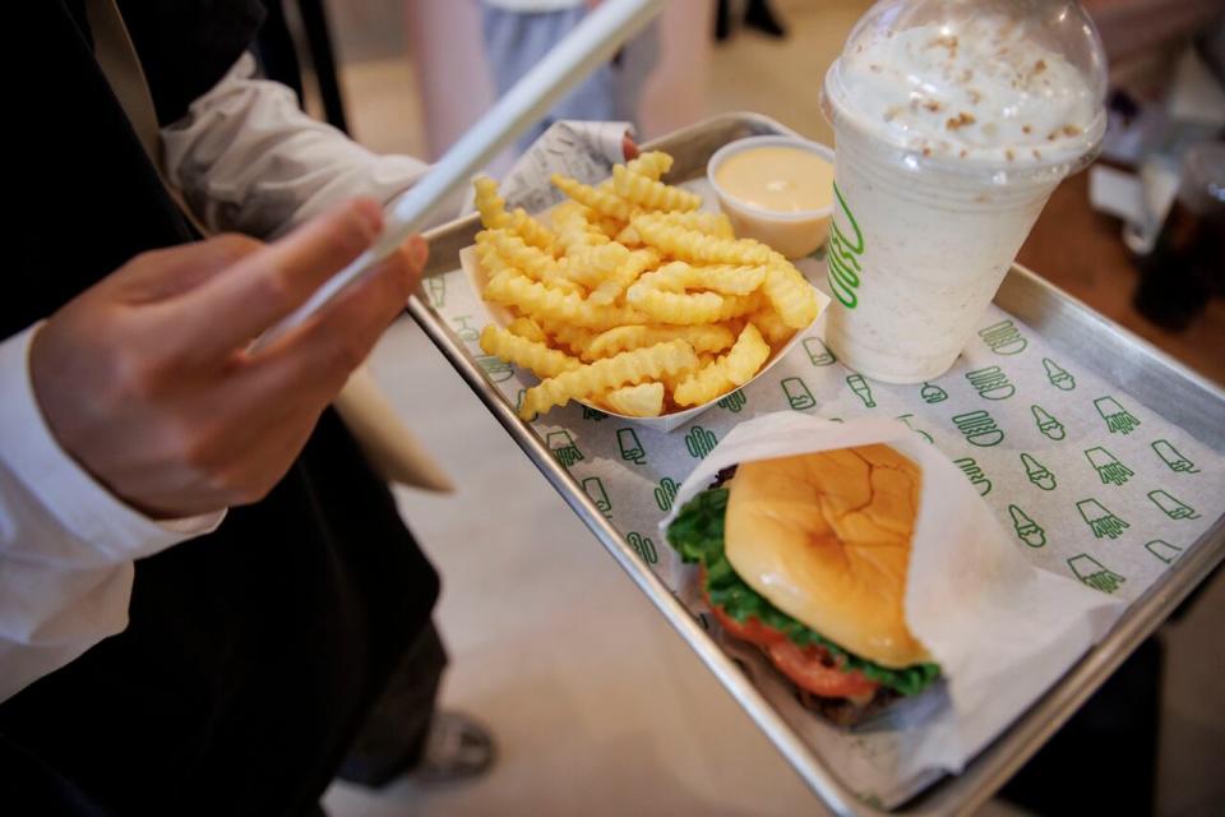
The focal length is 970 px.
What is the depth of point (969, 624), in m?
0.358
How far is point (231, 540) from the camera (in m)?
0.478
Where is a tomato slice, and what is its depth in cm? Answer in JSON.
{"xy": [799, 660], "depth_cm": 37.0}
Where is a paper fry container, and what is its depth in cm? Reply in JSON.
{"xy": [648, 423], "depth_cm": 45.5}
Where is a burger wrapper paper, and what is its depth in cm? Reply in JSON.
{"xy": [943, 612], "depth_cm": 35.6}
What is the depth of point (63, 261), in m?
0.402
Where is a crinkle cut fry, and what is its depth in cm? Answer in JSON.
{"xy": [609, 375], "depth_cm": 42.5}
